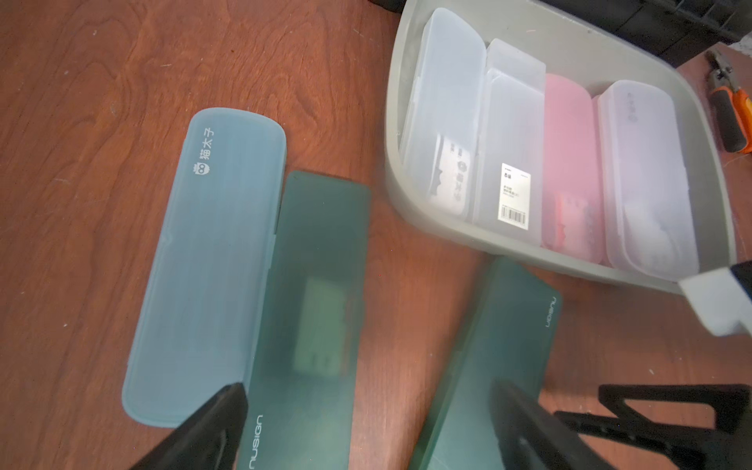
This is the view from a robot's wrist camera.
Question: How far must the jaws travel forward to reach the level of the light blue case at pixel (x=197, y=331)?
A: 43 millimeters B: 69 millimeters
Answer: B

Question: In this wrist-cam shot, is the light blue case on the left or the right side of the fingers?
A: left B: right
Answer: A

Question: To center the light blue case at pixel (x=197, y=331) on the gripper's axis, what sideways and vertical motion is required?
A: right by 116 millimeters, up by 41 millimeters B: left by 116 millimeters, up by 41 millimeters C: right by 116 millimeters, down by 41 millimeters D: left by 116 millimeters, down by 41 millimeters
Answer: D

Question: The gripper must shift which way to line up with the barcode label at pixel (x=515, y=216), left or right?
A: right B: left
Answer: A

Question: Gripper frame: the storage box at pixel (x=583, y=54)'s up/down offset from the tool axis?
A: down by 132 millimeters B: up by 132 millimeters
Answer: B

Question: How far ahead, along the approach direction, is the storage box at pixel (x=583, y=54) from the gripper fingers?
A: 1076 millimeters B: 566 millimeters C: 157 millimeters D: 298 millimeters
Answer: D

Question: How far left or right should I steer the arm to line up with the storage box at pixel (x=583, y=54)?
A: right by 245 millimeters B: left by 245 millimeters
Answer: A

